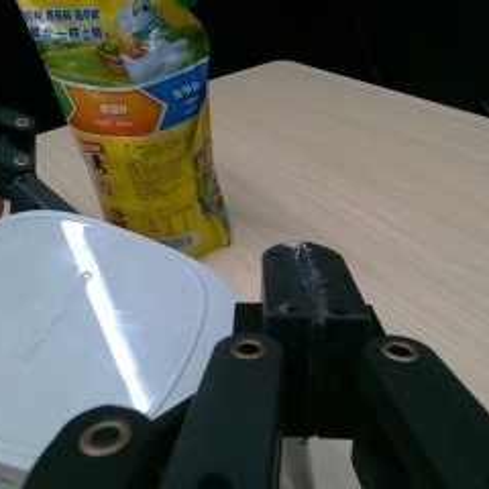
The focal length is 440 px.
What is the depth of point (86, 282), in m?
0.119
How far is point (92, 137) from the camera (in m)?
0.273
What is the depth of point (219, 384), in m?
0.062
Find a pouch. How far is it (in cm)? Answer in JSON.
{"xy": [137, 113], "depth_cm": 26.1}
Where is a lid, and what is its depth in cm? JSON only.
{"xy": [37, 327], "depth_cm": 11.3}
